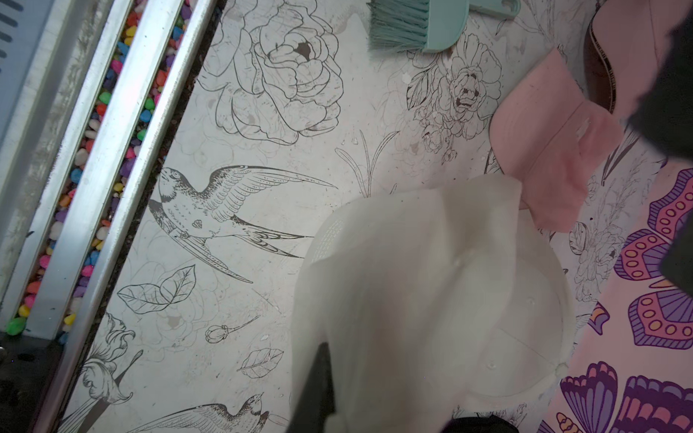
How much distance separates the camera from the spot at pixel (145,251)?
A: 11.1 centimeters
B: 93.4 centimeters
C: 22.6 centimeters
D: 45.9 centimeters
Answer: C
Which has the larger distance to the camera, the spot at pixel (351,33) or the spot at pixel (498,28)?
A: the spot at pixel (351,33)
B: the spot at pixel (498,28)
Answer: B
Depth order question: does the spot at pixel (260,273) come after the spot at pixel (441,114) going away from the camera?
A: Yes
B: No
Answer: B
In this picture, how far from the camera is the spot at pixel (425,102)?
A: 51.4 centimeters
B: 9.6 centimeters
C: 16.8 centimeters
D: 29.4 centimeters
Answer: D
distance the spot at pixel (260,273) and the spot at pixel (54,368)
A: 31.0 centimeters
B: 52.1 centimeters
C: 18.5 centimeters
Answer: C
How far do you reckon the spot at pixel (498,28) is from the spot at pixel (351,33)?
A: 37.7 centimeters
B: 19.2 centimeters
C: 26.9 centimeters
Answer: B
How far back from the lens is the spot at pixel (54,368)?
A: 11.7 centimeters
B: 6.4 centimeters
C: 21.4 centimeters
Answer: C
